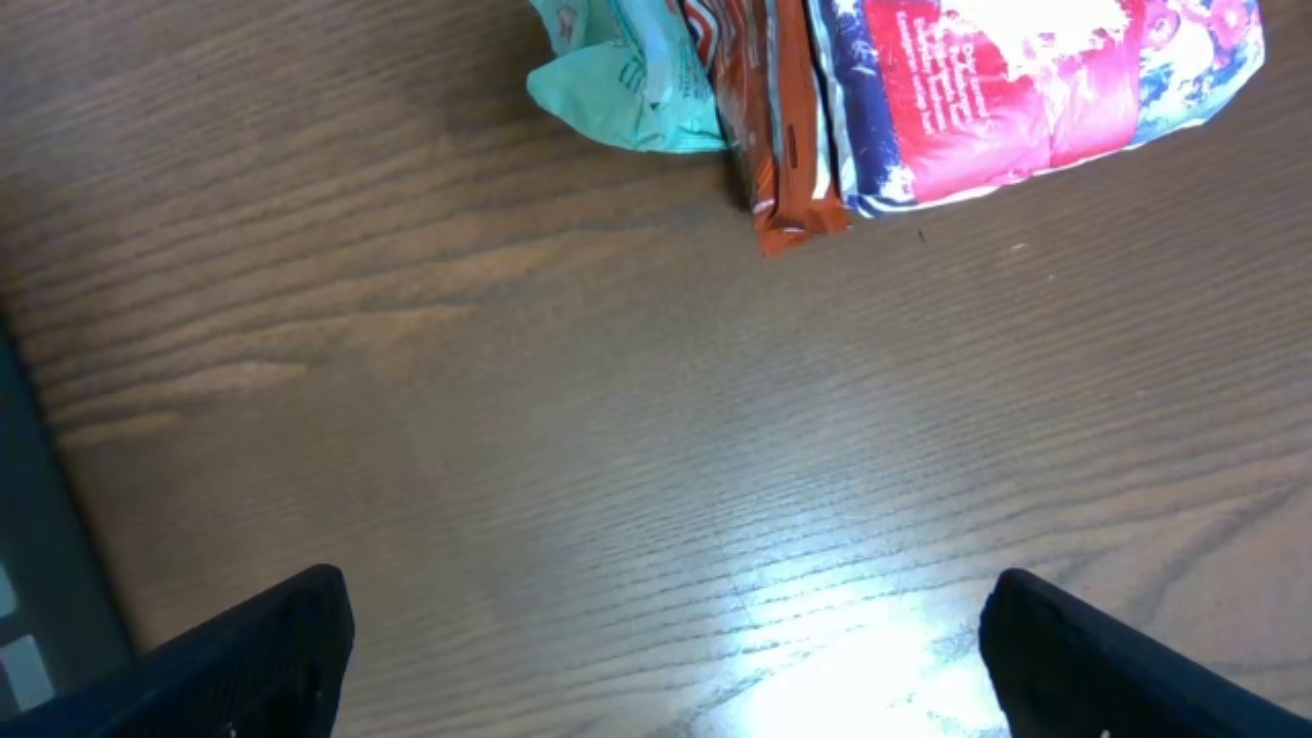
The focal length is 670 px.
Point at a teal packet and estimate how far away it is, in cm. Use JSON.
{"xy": [622, 85], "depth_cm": 22.4}
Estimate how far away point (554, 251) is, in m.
0.27
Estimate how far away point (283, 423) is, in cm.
27.9
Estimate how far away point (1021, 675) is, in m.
0.09
